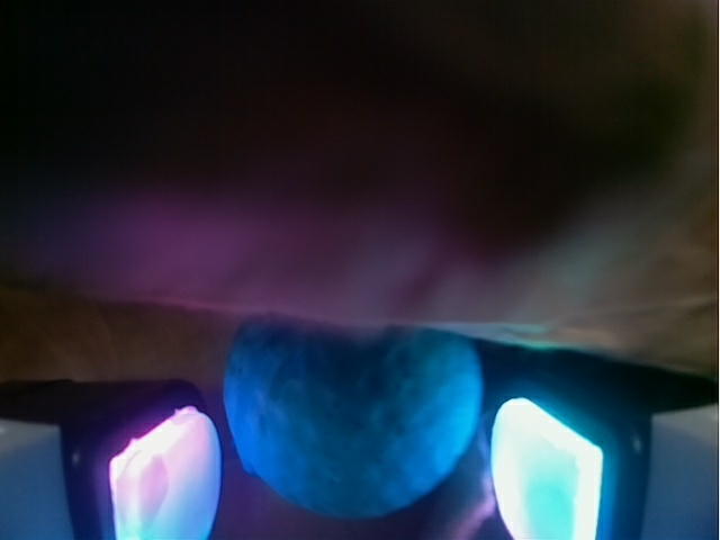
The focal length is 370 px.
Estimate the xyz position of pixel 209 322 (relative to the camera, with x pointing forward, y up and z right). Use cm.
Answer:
(7.3, -0.9, -2.6)

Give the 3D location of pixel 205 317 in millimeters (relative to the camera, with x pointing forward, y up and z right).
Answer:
(73, -8, -27)

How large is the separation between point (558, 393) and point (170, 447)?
0.06 m

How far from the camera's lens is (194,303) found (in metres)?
0.07

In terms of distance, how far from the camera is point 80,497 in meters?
0.04

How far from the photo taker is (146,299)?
0.07m

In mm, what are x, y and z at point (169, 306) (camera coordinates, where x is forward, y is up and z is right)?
(71, -6, -33)

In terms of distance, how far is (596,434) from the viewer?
0.04 meters

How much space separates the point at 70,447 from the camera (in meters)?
0.04

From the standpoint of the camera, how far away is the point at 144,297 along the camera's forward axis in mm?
70

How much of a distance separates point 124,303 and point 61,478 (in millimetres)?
37

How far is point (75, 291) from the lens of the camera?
0.07 metres

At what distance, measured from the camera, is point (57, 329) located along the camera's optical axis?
0.07m

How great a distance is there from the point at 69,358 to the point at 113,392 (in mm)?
26

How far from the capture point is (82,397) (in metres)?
0.05
